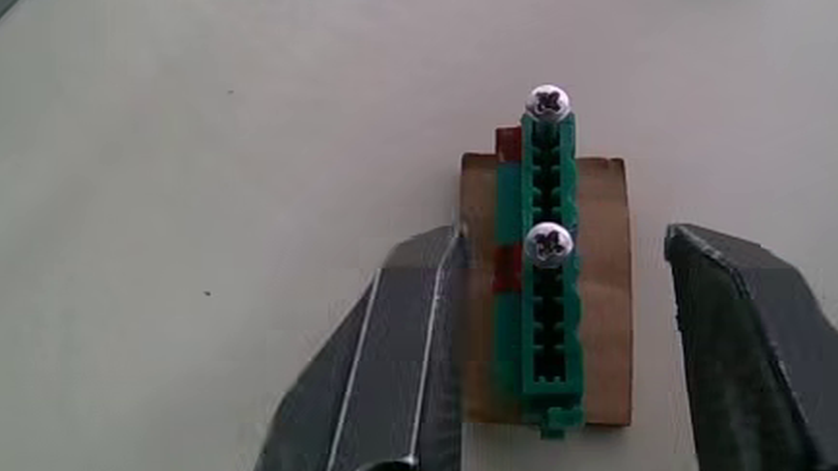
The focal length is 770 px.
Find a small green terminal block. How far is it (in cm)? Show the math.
Pixel: (537, 352)
Edges: (533, 91), (539, 429)
Apparent size = √((539 - 533)² + (429 - 91)²) = 338 px
Real size ≈ 4.7 cm
Depth = focal length × real size / apparent size = 770 × 4.7 / 338 = 10.7 cm
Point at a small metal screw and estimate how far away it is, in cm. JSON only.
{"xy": [549, 244], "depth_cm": 10.1}
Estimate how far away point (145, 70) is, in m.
0.14
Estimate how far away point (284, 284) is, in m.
0.12
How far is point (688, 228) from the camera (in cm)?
9.9
